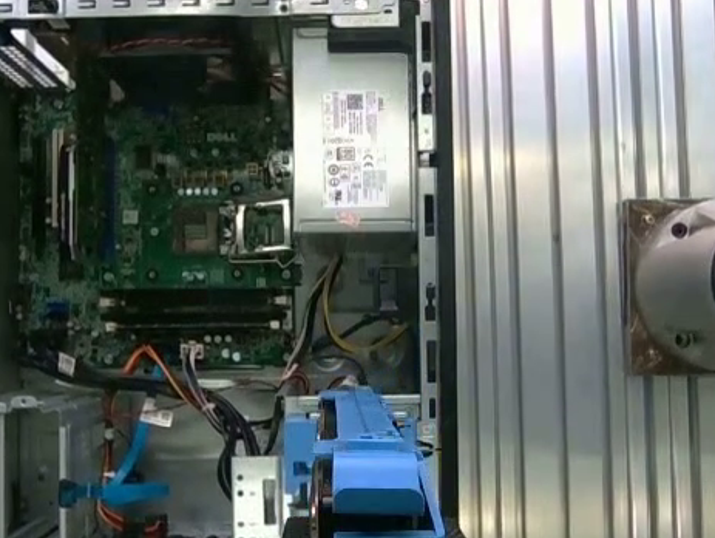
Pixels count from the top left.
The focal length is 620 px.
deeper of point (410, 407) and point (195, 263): point (195, 263)
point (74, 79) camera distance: 47.9 cm
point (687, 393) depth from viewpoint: 56.0 cm
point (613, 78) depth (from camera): 58.7 cm
